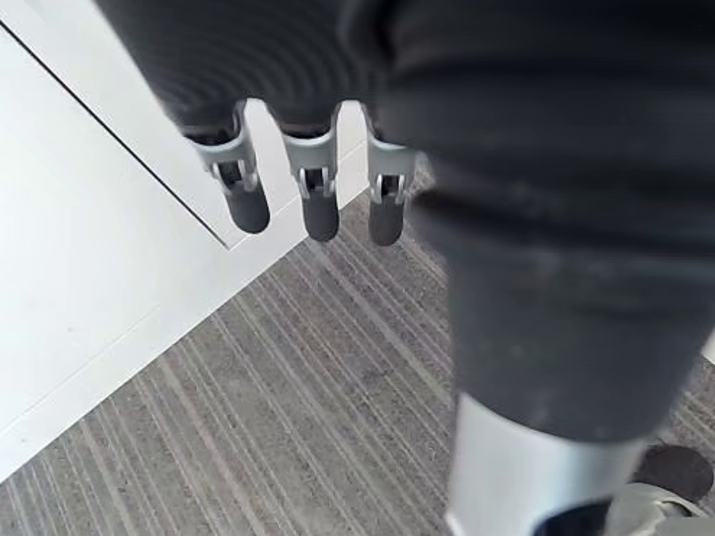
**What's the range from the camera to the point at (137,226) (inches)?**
About 21.5 inches.

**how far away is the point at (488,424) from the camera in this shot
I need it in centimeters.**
Roughly 5.9 centimeters.

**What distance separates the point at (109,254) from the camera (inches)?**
Its depth is about 21.7 inches.

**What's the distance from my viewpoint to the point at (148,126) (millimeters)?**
That's 474 millimeters.

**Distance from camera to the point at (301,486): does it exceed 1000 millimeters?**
no

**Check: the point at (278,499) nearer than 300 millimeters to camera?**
no

